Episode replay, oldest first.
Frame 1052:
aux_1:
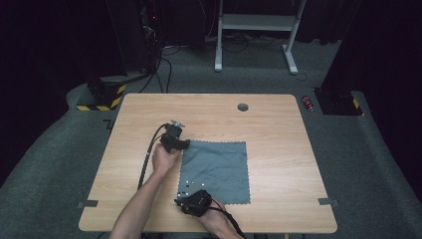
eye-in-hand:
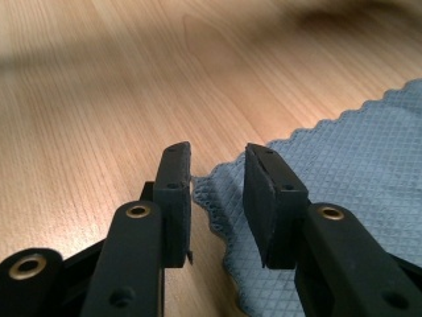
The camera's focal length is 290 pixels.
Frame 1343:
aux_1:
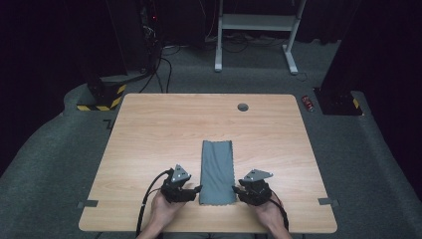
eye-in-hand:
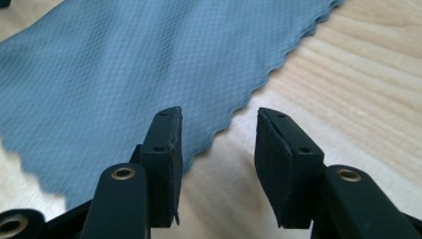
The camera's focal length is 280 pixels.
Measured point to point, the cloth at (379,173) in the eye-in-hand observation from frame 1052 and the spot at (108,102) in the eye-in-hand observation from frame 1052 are 126 mm apart.
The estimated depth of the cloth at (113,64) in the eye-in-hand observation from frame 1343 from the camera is 140 mm.
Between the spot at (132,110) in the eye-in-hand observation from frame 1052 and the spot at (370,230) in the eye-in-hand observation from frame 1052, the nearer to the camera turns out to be the spot at (370,230) in the eye-in-hand observation from frame 1052.
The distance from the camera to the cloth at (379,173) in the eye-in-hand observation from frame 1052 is 123 mm.
